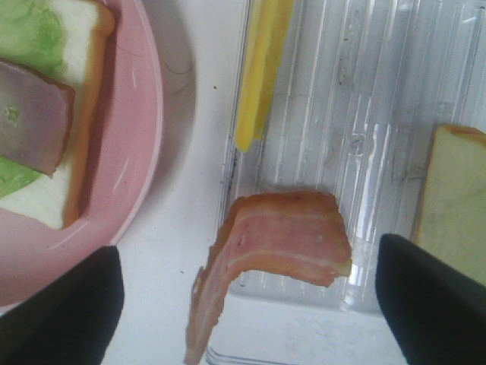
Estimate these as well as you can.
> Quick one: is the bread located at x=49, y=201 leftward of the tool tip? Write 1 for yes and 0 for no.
1
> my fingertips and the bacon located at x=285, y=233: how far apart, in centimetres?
The gap from the gripper tips to the bacon located at x=285, y=233 is around 8.4 cm.
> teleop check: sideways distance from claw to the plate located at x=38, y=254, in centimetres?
The arm's lateral step to align the jaws with the plate located at x=38, y=254 is 10.8 cm to the left.
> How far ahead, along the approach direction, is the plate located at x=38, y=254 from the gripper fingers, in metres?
For the fingertips to be even with the plate located at x=38, y=254, the arm must advance 0.077 m.
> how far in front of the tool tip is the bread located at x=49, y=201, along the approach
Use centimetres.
For the fingertips to be even with the bread located at x=49, y=201, the arm must advance 6.9 cm.
